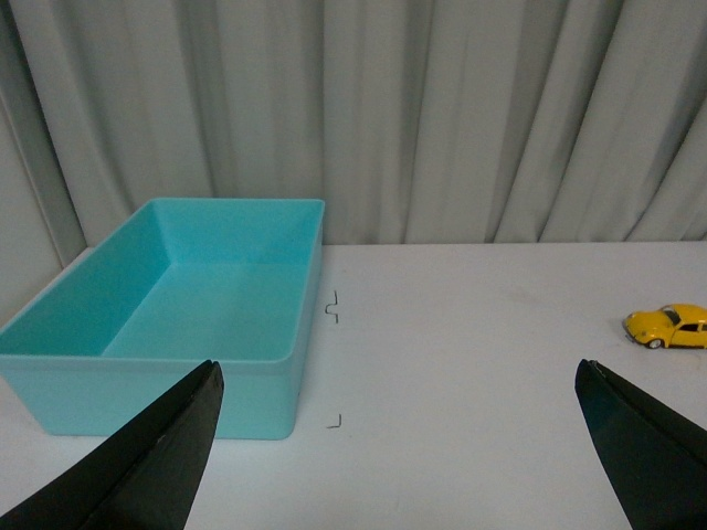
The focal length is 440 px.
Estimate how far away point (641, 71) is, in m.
0.536
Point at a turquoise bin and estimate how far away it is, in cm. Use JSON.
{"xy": [197, 281], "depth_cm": 59.6}
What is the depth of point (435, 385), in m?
0.442
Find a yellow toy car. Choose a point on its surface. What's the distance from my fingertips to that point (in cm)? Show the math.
Where the fingertips would meet: pixel (391, 364), depth ≈ 10.2 cm
Yellow toy car: pixel (678, 325), depth ≈ 45.8 cm
Ahead = object depth − fingertip depth = 45.8 − 10.2 = 35.6 cm
Right of the fingertips ≈ 33.3 cm
Down from the fingertips ≈ 3.5 cm
Distance = √(ahead² + right² + down²) = √(35.6² + 33.3² + 3.5²) = 48.9 cm
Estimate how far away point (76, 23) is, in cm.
49.2
